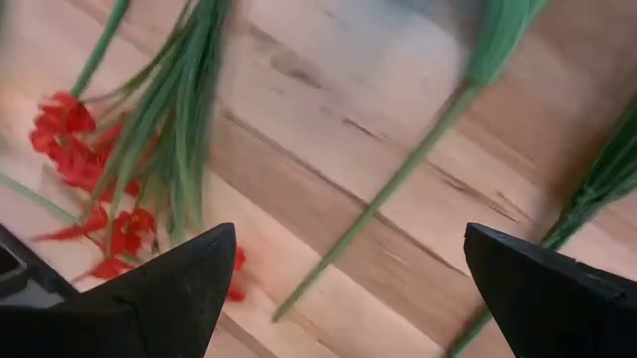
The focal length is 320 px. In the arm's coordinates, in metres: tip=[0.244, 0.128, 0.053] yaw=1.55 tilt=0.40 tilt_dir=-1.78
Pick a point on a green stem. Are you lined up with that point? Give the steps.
Green stem: at (377, 203)
Where the gripper would land: (393, 183)
Error right in the picture ≈ -0.007 m
Error up in the picture ≈ -0.011 m
Picture right, in the arm's axes = (cos(yaw), sin(yaw)) = (cos(1.55), sin(1.55)) = (0.021, 1.000)
Picture up, in the arm's axes = (-sin(yaw), cos(yaw)) = (-1.000, 0.021)
Move = error right * picture right + error up * picture up = -0.007 * (0.021, 1.000) + (-0.011) * (-1.000, 0.021) = (0.011, -0.007) m
Goal = tip + move = (0.244, 0.128) + (0.011, -0.007) = (0.255, 0.121) m
Length of the move = sqrt(0.011^2 + (-0.007)^2) = 0.013 m
Lined up (within 0.02 m)? 0.013 < 0.02, so yes
